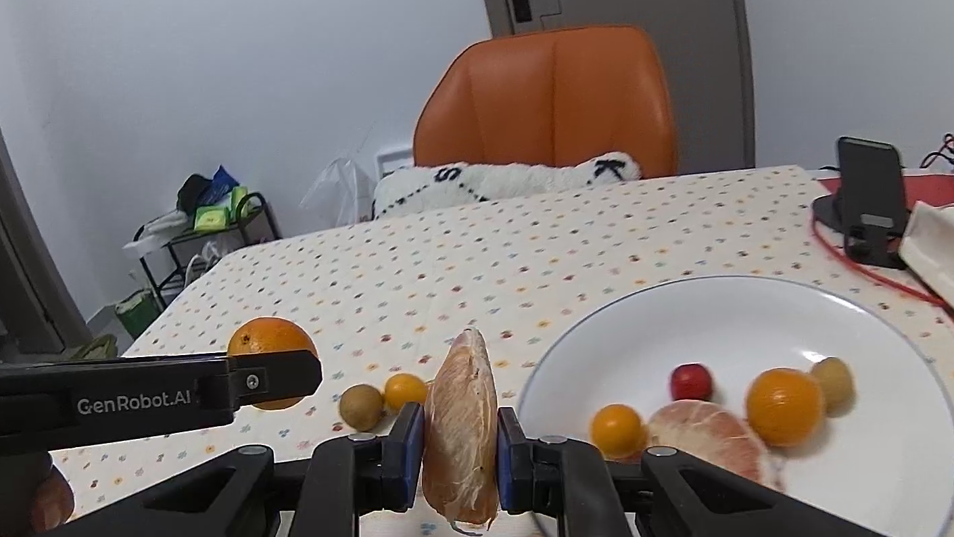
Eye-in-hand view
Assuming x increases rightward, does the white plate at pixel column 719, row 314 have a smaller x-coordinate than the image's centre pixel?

no

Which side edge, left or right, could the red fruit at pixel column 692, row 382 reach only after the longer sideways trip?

left

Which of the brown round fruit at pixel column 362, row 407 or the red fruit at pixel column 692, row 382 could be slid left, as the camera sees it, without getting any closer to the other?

the brown round fruit

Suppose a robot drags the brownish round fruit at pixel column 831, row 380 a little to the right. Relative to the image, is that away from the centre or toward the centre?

away from the centre

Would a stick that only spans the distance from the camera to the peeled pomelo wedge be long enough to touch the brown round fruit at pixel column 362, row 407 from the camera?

no

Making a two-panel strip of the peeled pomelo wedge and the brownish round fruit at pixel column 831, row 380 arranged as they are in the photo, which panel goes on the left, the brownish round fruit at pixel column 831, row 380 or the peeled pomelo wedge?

the peeled pomelo wedge

